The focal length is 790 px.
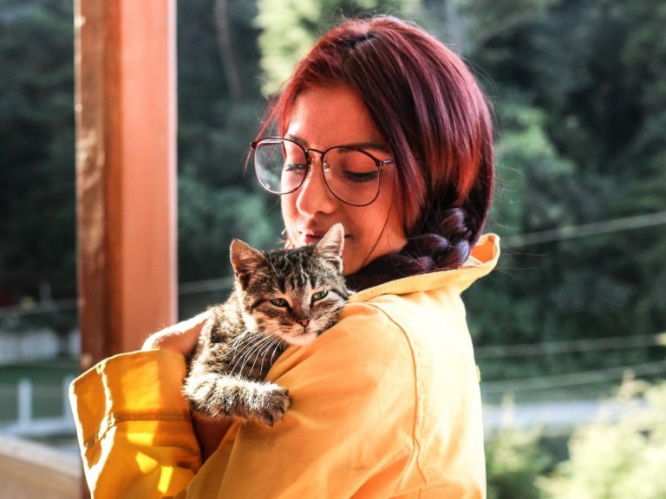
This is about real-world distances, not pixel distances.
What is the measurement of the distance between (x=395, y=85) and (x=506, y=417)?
5.05 m

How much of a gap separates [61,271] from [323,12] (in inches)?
230

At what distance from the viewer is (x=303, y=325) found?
1.00m

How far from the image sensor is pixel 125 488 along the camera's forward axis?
2.98 feet

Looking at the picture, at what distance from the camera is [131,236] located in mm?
1482

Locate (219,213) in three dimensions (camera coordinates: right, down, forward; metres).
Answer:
(-1.34, -0.43, 9.35)

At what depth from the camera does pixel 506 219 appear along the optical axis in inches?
345

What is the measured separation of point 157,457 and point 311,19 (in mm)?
8147

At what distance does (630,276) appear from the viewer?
395 inches

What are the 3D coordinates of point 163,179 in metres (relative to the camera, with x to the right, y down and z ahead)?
(-0.33, -0.14, 1.52)

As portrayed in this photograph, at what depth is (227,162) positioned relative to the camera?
32.6 feet

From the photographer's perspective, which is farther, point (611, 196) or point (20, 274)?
point (20, 274)

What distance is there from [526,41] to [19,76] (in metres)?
7.42

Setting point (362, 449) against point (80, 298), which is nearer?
point (362, 449)

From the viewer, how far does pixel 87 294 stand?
1.54m

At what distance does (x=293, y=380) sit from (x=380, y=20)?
21.0 inches

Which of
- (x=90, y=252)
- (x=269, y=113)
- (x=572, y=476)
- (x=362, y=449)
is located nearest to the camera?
(x=362, y=449)

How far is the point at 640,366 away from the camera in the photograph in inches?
382

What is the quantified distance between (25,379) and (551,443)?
25.3 feet

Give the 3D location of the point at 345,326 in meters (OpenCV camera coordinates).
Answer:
(0.01, 0.08, 0.83)

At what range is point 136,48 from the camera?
148 centimetres

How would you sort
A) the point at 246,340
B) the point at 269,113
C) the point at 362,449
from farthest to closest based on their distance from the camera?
the point at 269,113 → the point at 246,340 → the point at 362,449

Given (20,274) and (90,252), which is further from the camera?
(20,274)
